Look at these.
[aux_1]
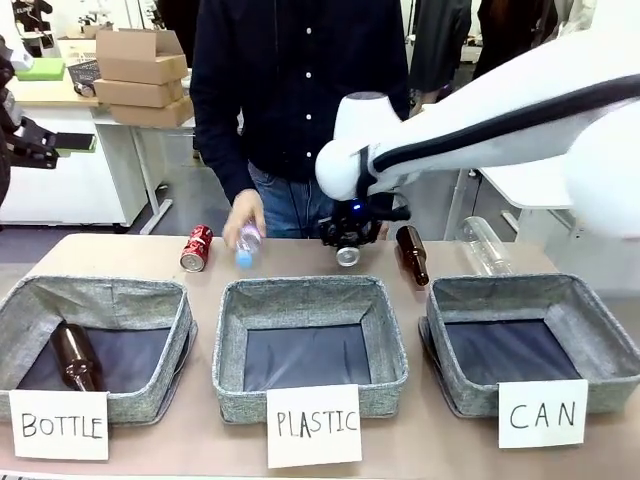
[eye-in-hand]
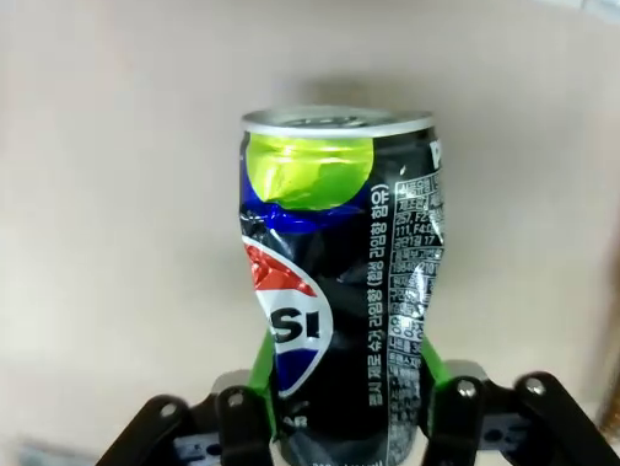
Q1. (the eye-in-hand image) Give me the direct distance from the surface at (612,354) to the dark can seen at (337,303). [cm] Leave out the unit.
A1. 19.3

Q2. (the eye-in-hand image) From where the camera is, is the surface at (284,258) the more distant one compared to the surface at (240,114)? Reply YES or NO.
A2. NO.

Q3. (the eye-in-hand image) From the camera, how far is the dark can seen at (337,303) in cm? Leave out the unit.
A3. 10.3

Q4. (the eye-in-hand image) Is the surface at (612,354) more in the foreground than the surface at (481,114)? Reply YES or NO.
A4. NO.

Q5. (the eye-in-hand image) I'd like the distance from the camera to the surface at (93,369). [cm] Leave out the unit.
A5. 23.2

